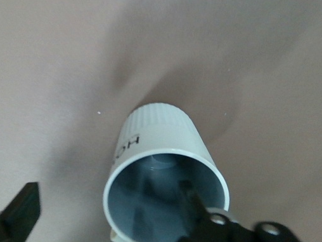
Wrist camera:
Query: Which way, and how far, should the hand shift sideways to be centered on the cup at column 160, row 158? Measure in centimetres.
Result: Right: 4.3 centimetres.
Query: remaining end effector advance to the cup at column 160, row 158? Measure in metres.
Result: 0.068 metres.
